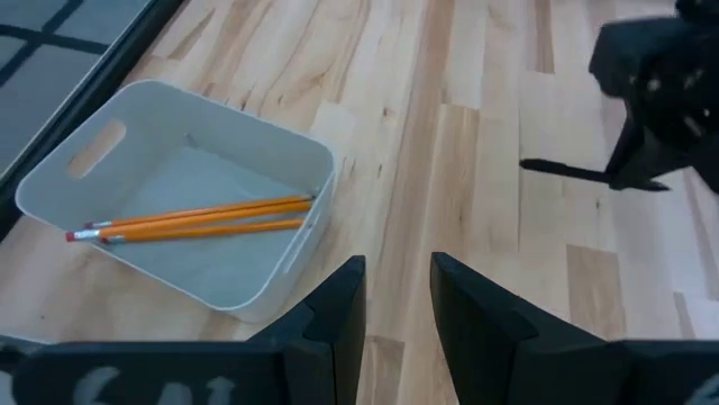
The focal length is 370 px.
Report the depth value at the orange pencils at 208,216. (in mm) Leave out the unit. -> 292
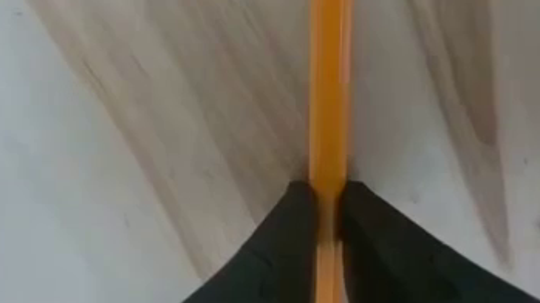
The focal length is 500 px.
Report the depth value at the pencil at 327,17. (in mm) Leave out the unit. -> 87
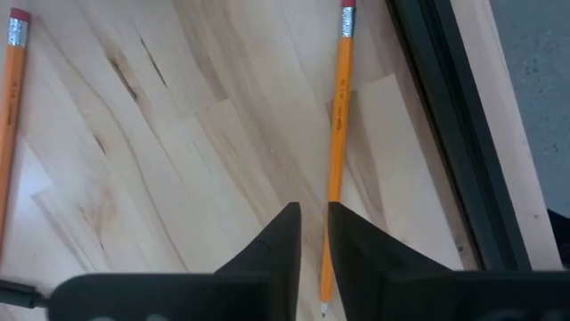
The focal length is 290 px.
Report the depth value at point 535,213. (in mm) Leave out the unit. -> 167
